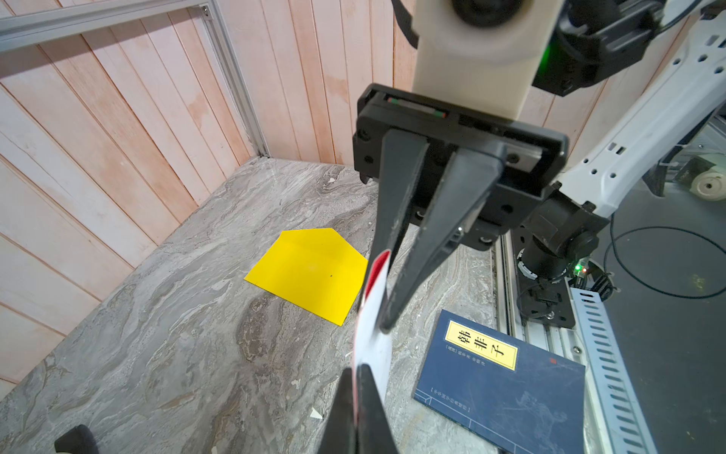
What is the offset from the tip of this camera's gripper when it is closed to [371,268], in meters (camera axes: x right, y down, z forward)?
(0.007, -0.037, 0.014)

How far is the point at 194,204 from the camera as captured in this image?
0.678 m

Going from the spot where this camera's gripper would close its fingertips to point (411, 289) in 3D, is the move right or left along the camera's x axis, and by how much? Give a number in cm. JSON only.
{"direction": "right", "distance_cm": 2.4}

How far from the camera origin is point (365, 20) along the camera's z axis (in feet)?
1.841

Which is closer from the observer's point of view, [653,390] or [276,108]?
[653,390]

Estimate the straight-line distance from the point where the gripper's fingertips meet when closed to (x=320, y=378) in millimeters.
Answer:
312

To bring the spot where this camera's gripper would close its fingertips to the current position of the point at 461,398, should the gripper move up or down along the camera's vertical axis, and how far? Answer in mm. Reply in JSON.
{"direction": "down", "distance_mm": 147}

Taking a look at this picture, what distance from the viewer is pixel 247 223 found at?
60.5cm

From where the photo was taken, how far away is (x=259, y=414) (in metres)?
0.345

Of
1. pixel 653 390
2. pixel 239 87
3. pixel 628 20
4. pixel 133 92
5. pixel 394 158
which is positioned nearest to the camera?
pixel 394 158

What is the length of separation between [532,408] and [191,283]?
0.588 meters

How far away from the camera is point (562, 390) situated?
12.70 inches

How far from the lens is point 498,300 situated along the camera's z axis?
1.377 feet

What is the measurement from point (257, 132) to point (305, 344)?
0.671 m

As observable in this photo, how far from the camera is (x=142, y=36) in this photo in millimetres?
525

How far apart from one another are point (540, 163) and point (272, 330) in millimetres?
419

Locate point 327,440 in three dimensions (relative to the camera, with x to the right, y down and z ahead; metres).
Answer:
(-0.007, 0.047, 0.062)

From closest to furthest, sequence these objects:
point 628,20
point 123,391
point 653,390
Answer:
1. point 628,20
2. point 653,390
3. point 123,391

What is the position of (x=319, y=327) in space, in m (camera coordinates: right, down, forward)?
(-0.059, 0.142, 0.418)

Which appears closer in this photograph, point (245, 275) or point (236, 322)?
point (236, 322)

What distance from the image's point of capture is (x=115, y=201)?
0.518m

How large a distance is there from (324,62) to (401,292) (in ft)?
2.277

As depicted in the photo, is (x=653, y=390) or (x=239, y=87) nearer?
(x=653, y=390)

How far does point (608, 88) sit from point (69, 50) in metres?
0.997

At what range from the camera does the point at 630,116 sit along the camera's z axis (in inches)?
11.77

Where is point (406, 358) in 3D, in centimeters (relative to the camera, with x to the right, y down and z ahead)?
(7.5, 17.1, 37.4)

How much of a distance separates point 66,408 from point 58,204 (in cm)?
31.1
